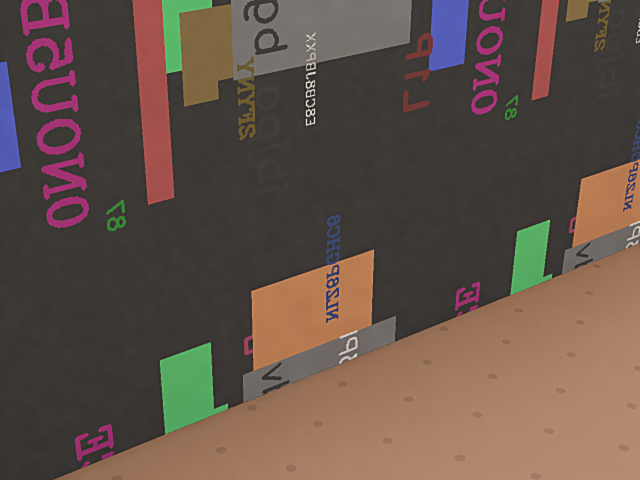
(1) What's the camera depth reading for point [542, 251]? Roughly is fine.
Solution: about 342 millimetres
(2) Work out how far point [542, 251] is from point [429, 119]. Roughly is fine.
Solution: about 79 millimetres
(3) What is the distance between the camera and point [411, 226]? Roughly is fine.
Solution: about 300 millimetres
